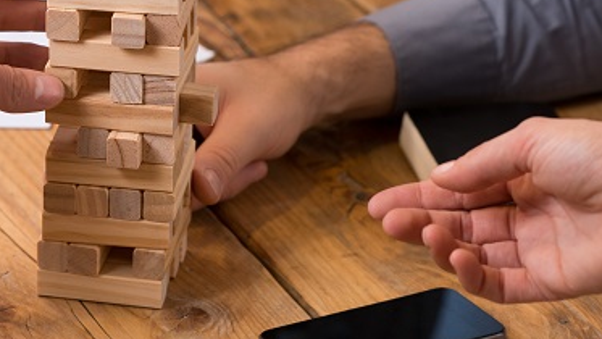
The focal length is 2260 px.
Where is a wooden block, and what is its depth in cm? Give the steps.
Location: (121, 57)
Opposite edges: (52, 46), (191, 60)
Apparent span = √((191 - 52)² + (60 - 46)²) = 140 px
Real span ≈ 7.0 cm
Distance = focal length · real span / apparent span = 2260 · 7.0 / 140 = 113.0 cm
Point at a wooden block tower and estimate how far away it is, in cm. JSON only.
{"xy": [120, 52], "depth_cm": 112.8}
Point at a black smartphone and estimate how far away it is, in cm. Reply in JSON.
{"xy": [380, 338], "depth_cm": 116.8}
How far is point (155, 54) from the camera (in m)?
1.12
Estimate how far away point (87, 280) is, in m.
1.20
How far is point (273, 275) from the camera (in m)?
1.24
